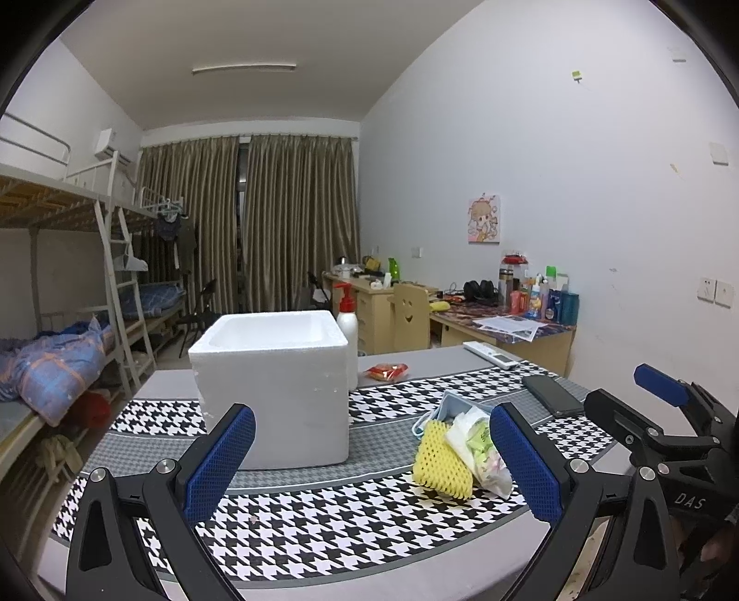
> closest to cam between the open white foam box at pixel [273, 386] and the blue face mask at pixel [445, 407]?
open white foam box
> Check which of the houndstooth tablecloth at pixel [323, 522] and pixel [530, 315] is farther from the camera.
pixel [530, 315]
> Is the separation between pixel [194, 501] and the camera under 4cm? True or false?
false
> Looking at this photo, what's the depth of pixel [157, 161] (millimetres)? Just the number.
2607
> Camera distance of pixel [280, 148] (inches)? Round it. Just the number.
127
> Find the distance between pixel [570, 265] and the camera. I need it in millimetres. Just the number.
1067
